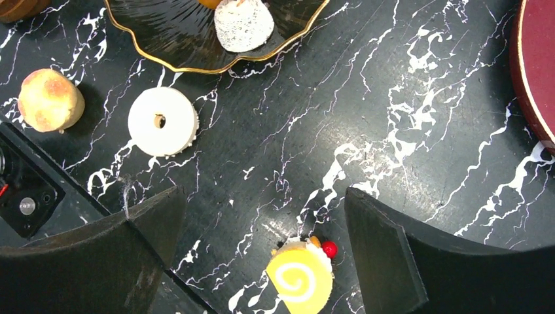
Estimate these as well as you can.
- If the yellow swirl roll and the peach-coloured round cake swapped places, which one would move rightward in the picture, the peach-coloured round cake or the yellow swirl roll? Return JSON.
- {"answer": "the peach-coloured round cake"}
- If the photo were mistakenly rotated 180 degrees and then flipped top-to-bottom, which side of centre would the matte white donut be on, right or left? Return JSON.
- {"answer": "right"}
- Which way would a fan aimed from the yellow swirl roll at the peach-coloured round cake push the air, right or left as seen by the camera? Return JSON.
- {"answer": "left"}
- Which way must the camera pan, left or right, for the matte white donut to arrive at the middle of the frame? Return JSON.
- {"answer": "left"}
